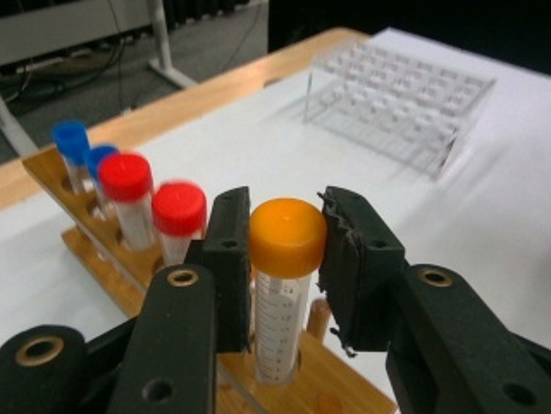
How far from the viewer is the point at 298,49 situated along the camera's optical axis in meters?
0.620

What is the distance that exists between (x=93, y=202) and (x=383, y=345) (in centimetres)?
17.4

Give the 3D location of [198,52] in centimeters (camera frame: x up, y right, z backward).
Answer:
(85.4, -42.7, -204.5)

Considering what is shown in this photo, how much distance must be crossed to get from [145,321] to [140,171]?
102mm

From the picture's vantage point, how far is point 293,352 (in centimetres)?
11.4

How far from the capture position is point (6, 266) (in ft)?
0.873

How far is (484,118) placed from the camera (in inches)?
17.41

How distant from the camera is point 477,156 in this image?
390 millimetres

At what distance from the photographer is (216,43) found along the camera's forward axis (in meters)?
2.141

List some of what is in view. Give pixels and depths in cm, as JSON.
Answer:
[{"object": "orange-capped tube", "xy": [281, 318], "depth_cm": 9.8}]

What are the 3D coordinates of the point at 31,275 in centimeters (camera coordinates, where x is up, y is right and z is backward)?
(-5.0, -18.0, -26.3)

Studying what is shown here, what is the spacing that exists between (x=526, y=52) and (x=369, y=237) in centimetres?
109.4

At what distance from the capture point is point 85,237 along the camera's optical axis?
0.884 feet

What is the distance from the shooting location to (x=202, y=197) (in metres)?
0.143

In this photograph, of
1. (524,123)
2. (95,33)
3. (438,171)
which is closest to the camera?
(438,171)

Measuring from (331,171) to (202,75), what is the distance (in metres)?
1.677

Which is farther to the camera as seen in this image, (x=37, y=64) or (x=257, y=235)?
(x=37, y=64)

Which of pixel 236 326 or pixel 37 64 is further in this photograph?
pixel 37 64
